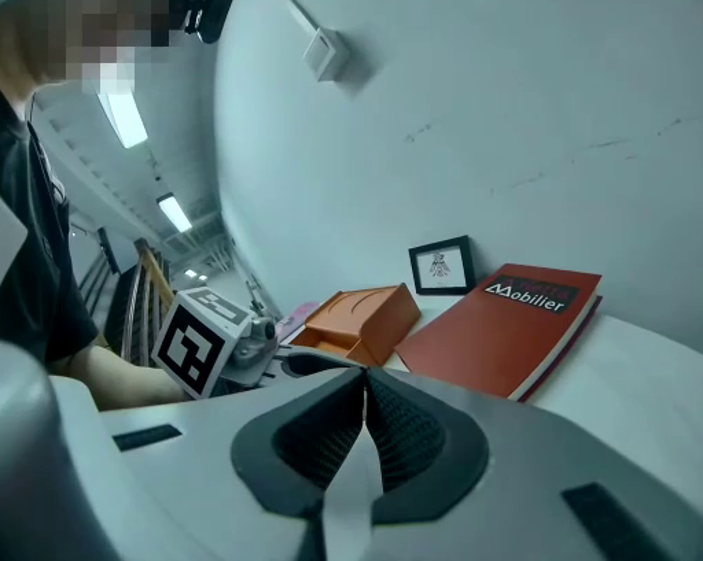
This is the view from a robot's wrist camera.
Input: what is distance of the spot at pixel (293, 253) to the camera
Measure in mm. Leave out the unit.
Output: 1176
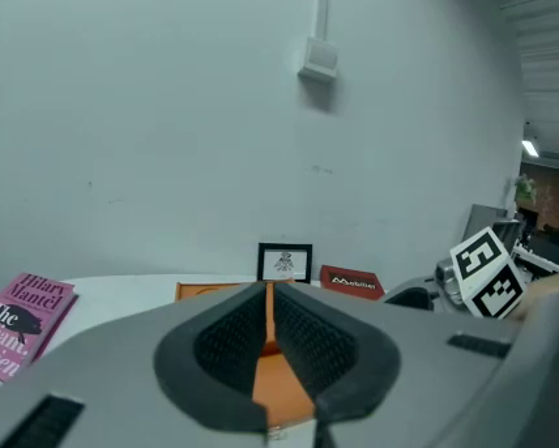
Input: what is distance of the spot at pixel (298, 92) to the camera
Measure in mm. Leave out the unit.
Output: 405
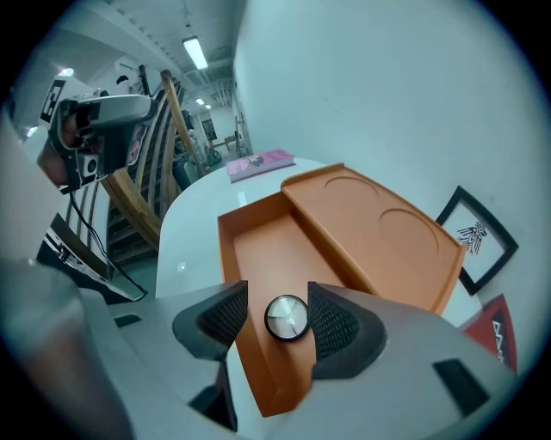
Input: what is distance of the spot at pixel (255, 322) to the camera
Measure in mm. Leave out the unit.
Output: 131
